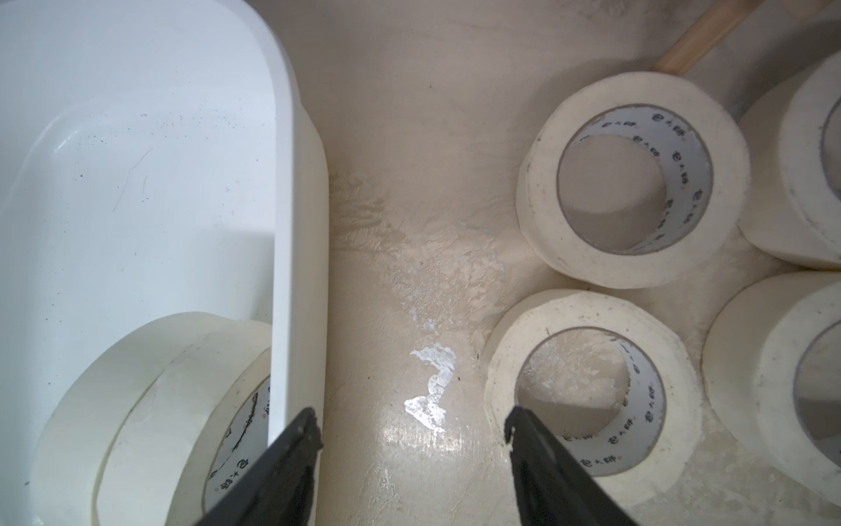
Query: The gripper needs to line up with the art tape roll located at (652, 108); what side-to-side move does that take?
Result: 13.3 centimetres to the right or so.
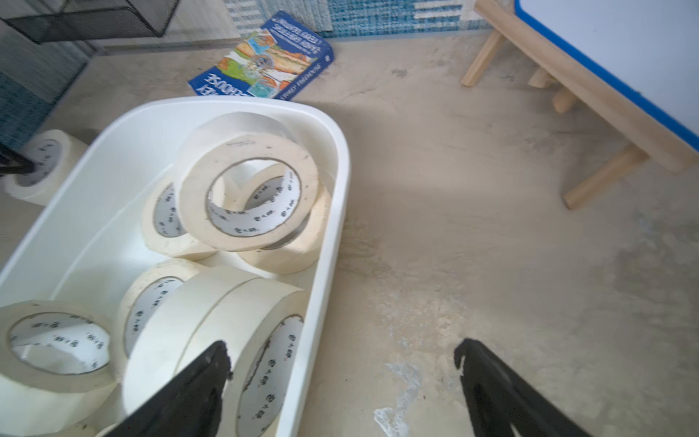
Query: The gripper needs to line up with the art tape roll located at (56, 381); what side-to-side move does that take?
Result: 24.1 centimetres to the left or so.
